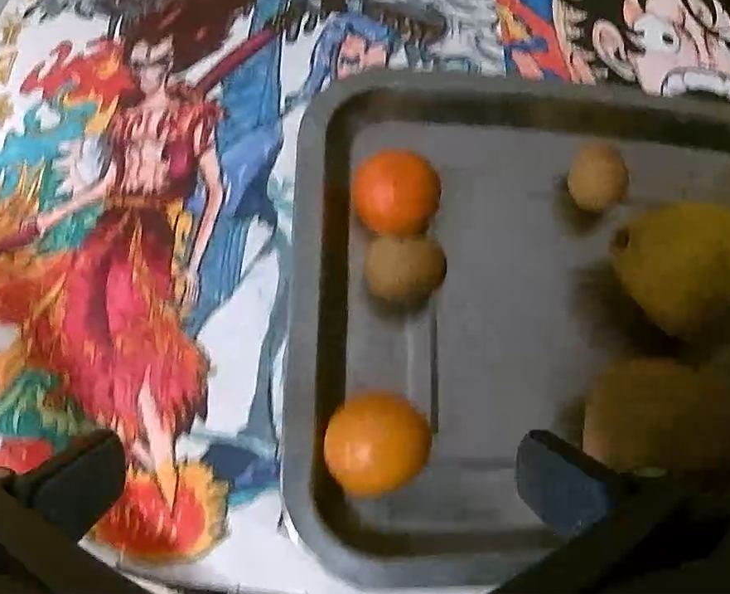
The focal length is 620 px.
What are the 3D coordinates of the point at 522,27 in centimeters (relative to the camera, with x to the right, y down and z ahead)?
(7.9, -13.1, 27.5)

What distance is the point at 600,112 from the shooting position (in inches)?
10.05

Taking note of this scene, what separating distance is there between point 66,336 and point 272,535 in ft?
0.37

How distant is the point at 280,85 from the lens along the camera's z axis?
25.4 cm

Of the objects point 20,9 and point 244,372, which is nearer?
point 244,372

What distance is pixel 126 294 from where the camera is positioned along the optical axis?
230 mm

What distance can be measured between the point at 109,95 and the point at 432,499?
0.708ft

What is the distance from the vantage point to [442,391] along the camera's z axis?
0.736 ft

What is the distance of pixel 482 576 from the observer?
19.5cm

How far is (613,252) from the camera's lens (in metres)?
0.23

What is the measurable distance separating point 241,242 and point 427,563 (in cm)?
14.1

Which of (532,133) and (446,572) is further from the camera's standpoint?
(532,133)

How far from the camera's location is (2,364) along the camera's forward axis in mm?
207

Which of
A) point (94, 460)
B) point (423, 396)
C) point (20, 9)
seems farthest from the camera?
point (20, 9)

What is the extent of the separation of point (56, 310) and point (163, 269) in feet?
0.16

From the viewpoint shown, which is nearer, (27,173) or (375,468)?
(375,468)

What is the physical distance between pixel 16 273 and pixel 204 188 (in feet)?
0.29

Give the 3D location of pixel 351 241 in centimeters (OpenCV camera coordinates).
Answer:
(-0.5, -2.2, 24.0)

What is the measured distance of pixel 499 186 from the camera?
9.91 inches

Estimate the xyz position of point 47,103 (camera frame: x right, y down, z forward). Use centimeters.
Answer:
(-14.4, -8.9, 24.4)

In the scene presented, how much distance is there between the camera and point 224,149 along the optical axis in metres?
0.25

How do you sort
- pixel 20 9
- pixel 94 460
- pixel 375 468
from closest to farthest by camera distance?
pixel 94 460 < pixel 375 468 < pixel 20 9

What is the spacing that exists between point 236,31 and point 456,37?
4.01 inches
